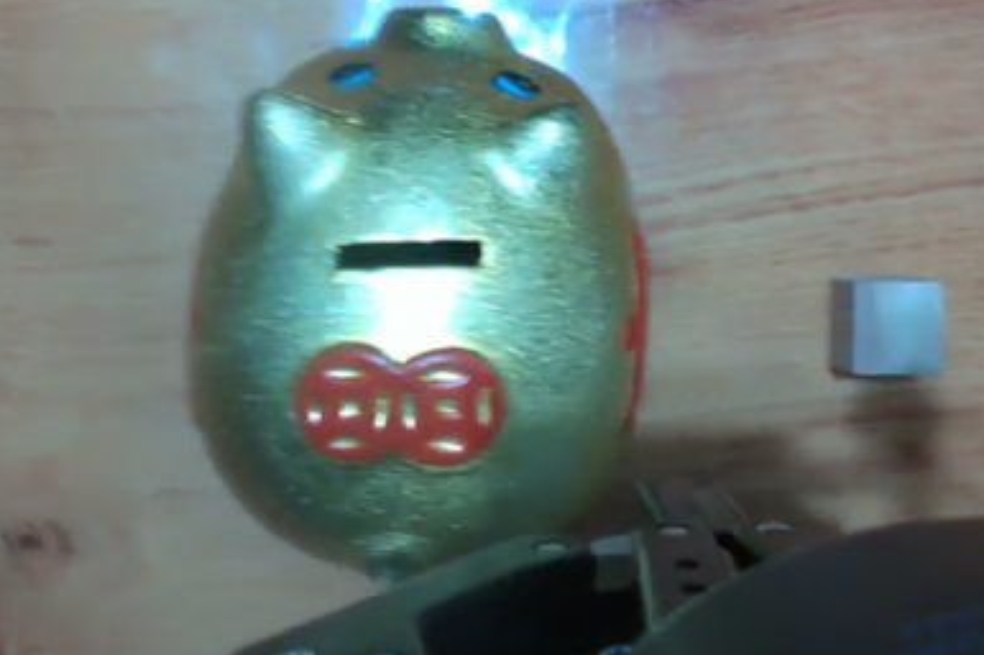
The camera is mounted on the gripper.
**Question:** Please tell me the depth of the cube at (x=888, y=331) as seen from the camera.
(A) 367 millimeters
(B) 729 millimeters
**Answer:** A

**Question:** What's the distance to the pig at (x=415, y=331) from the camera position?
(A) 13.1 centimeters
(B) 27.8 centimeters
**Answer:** B

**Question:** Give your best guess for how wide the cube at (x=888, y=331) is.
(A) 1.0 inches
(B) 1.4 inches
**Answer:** B

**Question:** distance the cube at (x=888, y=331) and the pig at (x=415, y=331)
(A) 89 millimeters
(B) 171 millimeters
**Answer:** B

